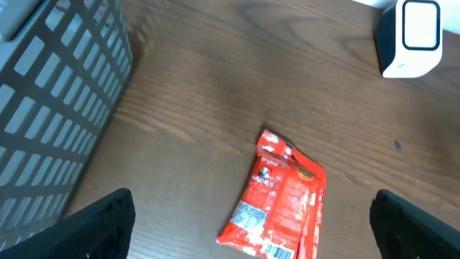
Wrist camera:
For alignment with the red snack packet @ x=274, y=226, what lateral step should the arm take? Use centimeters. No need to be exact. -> 3 cm right, roughly.
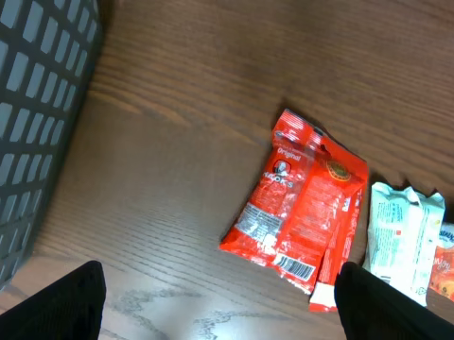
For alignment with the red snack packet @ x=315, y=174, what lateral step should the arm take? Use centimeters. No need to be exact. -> 10 cm right, roughly.
